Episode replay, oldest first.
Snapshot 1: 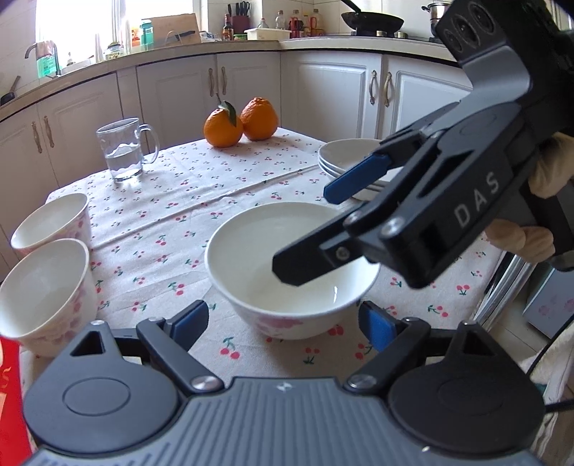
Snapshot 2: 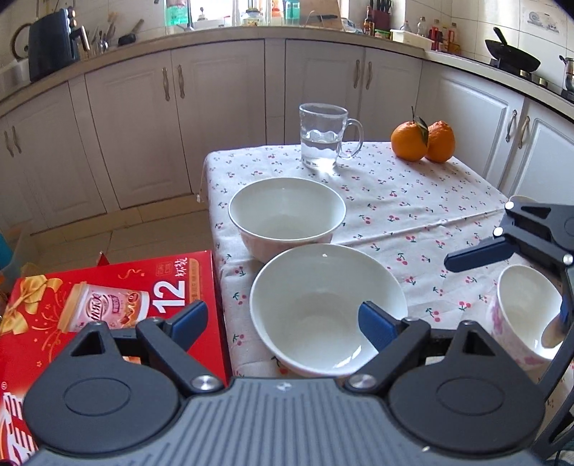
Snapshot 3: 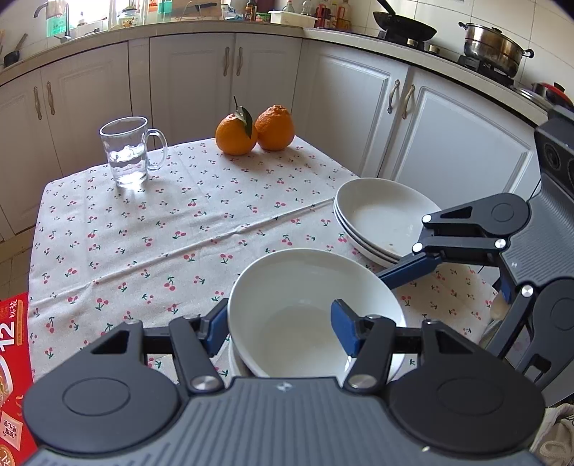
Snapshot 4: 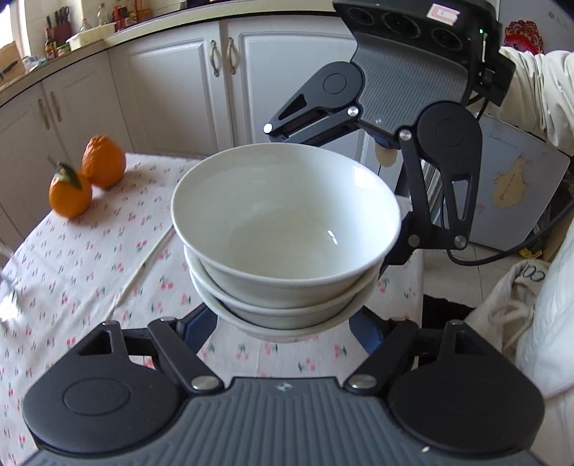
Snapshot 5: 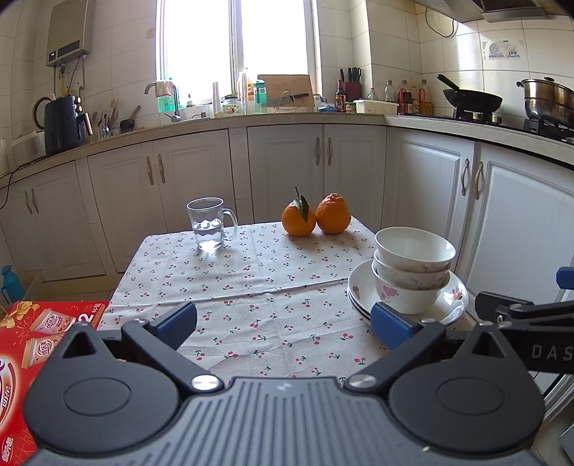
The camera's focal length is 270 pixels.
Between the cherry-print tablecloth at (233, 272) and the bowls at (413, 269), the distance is thirty-one centimetres.
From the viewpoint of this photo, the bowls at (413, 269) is twenty-eight centimetres away.
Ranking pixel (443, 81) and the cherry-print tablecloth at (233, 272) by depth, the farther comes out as pixel (443, 81).
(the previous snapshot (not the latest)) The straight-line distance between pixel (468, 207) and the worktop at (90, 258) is thirty-nine centimetres.
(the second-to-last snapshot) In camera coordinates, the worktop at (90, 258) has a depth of twenty-eight centimetres.
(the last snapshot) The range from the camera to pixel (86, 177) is one hundred six centimetres.
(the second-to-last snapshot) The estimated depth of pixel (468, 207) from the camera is twelve centimetres.
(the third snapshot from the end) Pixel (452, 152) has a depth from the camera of seventy-six centimetres.
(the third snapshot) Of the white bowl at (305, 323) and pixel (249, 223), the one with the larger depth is pixel (249, 223).
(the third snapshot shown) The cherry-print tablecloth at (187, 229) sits thirty-two centimetres from the camera.
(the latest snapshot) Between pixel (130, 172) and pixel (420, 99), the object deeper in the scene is pixel (420, 99).
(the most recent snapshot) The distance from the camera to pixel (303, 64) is one hundred fifty-eight centimetres.
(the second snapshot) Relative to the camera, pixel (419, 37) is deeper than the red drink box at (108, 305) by seventy-one centimetres.
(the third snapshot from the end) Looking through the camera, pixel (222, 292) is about twenty-seven centimetres away.
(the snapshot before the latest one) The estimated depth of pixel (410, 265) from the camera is twenty-seven centimetres.
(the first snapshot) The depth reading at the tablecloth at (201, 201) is thirty-three centimetres.
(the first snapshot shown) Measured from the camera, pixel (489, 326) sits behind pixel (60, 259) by forty-six centimetres.
